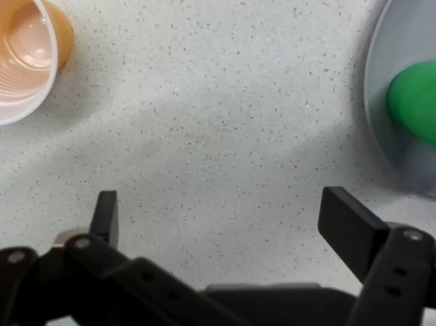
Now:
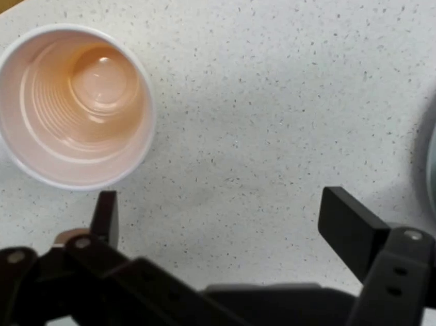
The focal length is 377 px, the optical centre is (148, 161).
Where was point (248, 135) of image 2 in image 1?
[187, 82]
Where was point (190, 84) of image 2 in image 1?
[123, 33]
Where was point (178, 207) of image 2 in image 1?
[128, 160]
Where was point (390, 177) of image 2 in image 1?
[332, 116]
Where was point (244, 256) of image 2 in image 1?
[198, 206]
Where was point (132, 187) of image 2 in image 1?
[80, 142]
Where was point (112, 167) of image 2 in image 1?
[28, 103]
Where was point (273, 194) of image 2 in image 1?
[218, 141]
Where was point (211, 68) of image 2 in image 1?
[142, 16]
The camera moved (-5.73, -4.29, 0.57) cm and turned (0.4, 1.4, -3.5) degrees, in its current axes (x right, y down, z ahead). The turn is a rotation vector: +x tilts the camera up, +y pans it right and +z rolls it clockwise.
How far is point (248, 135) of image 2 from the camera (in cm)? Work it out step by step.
Match in image 1: (187, 82)
Lens distortion: small
Without the rotation = (187, 82) rotated by (-0.4, -1.4, 3.5) degrees = (182, 87)
Shift in x = 182 − 248 = -66 px
Pixels from centre = 182 − 148 = 34 px
Depth = (focal length × move right − pixels from centre × move ahead) ÷ shift = (377 × (-5.73) − 34 × 0.57) ÷ (-66) = (-2160.21 − 19.38) ÷ (-66) = -2179.59 ÷ (-66) = 33.0 cm
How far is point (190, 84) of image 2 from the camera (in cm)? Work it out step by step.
Match in image 1: (123, 33)
Lens distortion: small
Without the rotation = (123, 33) rotated by (-0.4, -1.4, 3.5) degrees = (122, 34)
Shift in x = 122 − 190 = -68 px
Pixels from centre = 122 − 148 = -26 px
Depth = (focal length × move right − pixels from centre × move ahead) ÷ shift = (377 × (-5.73) − (-26) × 0.57) ÷ (-68) = (-2160.21 − (-14.82)) ÷ (-68) = -2145.39 ÷ (-68) = 31.5 cm
